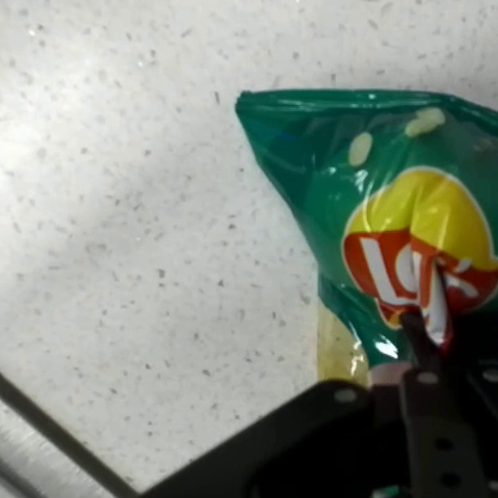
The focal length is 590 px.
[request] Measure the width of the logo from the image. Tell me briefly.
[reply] About 0.035 metres, judging by the image.
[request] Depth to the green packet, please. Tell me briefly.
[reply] Close to 0.138 metres.
